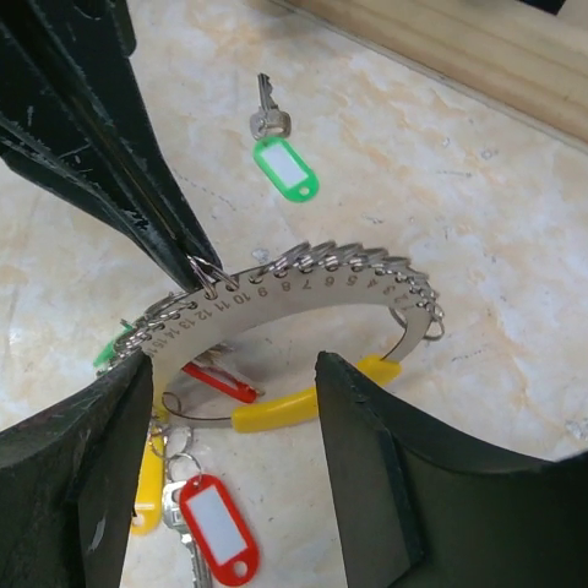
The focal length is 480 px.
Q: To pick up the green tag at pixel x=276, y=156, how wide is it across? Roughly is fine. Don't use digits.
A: twenty-one millimetres
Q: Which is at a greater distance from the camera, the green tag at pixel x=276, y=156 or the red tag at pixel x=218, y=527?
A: the green tag
